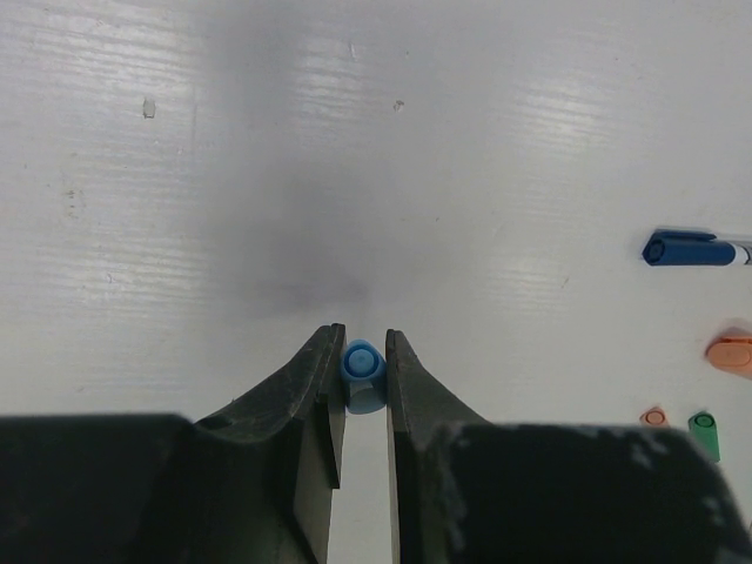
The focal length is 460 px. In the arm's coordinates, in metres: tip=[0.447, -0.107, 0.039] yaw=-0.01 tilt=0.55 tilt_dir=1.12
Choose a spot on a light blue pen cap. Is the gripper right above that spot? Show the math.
Light blue pen cap: pixel (364, 367)
Where the gripper would land: (351, 302)
Gap right in the image ≈ -0.006 m (measured in the arm's xy plane; from this camera angle, the point appears right of the landing spot)
Gap up in the image ≈ 0.005 m (measured in the arm's xy plane; from this camera angle, the point appears below the landing spot)
Image right, in the arm's axes = (cos(yaw), sin(yaw)) = (cos(-0.01), sin(-0.01)) = (1.000, -0.010)
Image up, in the arm's axes = (-sin(yaw), cos(yaw)) = (0.010, 1.000)
Move = gap right · image right + gap up · image up = -0.006 · (1.000, -0.010) + 0.005 · (0.010, 1.000) = (-0.006, 0.005) m
New position = tip + move = (0.447, -0.107) + (-0.006, 0.005) = (0.441, -0.102) m
Length of the move = √((-0.006)² + 0.005²) = 0.008 m
Lined up (within 0.02 m)? 0.008 < 0.02, so yes
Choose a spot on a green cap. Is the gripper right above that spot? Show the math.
Green cap: pixel (703, 429)
Where the gripper would land: (351, 302)
Gap right in the image ≈ 0.195 m
Gap up in the image ≈ -0.097 m
Image right, in the arm's axes = (cos(yaw), sin(yaw)) = (cos(-0.01), sin(-0.01)) = (1.000, -0.010)
Image up, in the arm's axes = (-sin(yaw), cos(yaw)) = (0.010, 1.000)
Move = gap right · image right + gap up · image up = 0.195 · (1.000, -0.010) + (-0.097) · (0.010, 1.000) = (0.194, -0.099) m
New position = tip + move = (0.447, -0.107) + (0.194, -0.099) = (0.641, -0.206) m
Length of the move = √(0.194² + (-0.099)²) = 0.218 m
Lined up (within 0.02 m)? 0.218 ≥ 0.02, so no
